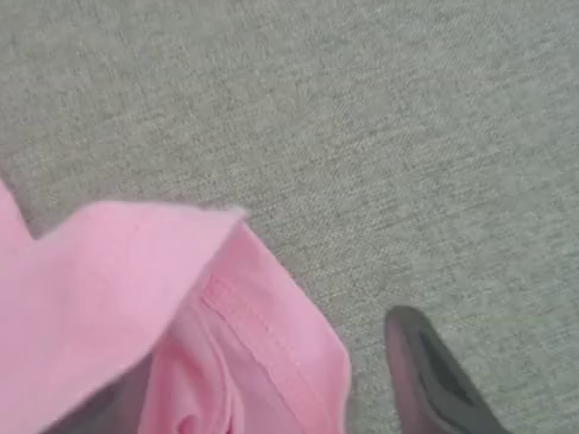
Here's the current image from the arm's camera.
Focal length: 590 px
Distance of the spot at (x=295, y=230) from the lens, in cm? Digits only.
13.0

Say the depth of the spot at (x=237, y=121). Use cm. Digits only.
14.3

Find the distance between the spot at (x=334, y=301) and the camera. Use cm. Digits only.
12.3

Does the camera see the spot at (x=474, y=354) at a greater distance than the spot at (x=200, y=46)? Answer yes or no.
no

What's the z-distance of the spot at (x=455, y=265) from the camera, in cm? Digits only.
12.6

